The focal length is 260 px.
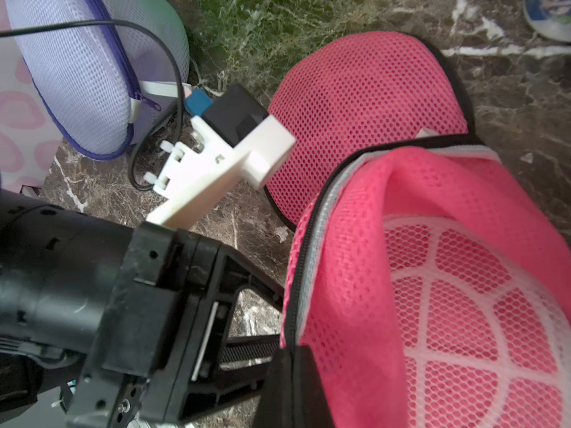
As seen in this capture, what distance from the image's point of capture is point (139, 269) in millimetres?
92

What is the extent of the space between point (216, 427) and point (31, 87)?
0.525m

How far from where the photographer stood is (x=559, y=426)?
0.410ft

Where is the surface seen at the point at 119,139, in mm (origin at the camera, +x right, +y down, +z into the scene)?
(-171, -71, 265)

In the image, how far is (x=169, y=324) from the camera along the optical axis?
90mm

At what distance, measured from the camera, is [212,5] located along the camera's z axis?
0.310 metres

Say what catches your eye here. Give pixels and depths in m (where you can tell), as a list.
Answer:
- pink mesh laundry bag [438,266]
- marble tabletop [517,107]: 0.177 m
- lilac mesh bag [82,67]

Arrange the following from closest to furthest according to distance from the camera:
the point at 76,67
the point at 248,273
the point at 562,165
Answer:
1. the point at 248,273
2. the point at 562,165
3. the point at 76,67

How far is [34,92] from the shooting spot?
40.8 cm

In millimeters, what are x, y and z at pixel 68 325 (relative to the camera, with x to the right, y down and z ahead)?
(-81, 39, 95)

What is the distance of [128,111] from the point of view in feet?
0.801

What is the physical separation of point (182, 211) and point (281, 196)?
0.125 meters

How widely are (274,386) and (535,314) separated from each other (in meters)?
0.150

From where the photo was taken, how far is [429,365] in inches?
5.61

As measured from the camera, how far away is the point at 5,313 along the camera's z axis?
93 mm

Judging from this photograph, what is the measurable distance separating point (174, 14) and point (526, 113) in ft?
1.164

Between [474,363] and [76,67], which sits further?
[76,67]

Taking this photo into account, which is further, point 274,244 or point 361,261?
point 274,244
